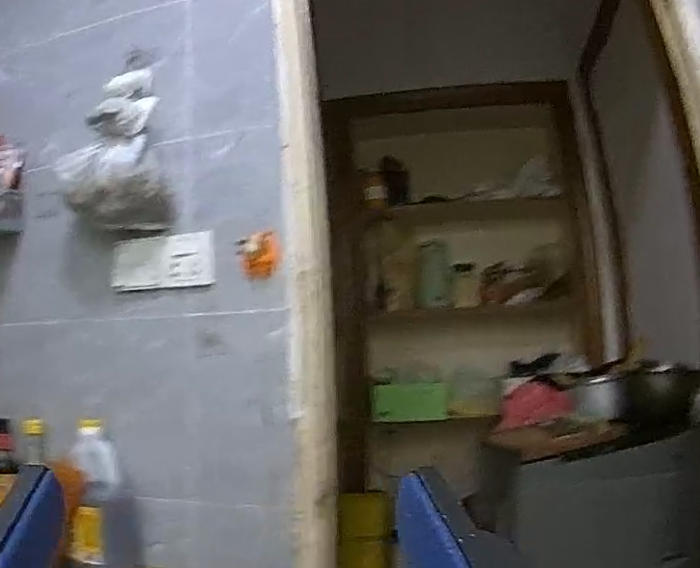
lens-to-point (32, 389) distance = 0.9 metres
lens-to-point (444, 452) distance = 2.1 metres
lens-to-doorway at (470, 253) distance = 2.2 metres
lens-to-point (503, 149) distance = 2.2 metres
